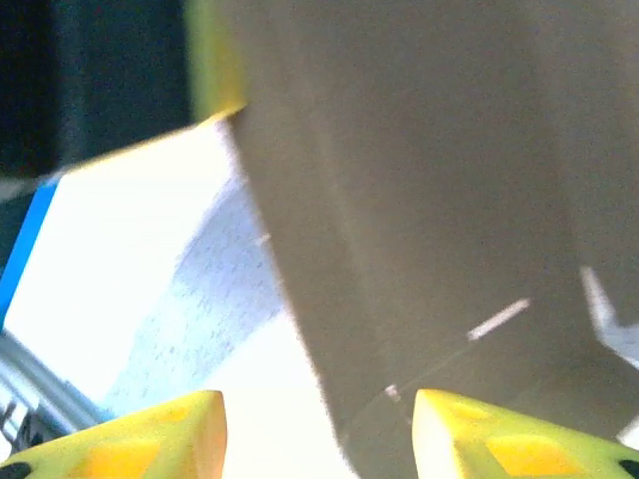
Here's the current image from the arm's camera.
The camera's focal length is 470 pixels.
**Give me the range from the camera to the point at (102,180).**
The depth is 0.570 m.

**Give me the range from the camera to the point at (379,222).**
The depth is 0.187 m.

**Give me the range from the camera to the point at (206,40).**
The depth is 0.123 m.

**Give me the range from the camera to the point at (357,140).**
The depth is 0.177 m.

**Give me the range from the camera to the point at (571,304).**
The depth is 0.262 m.

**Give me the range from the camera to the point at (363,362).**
The depth is 0.189 m.

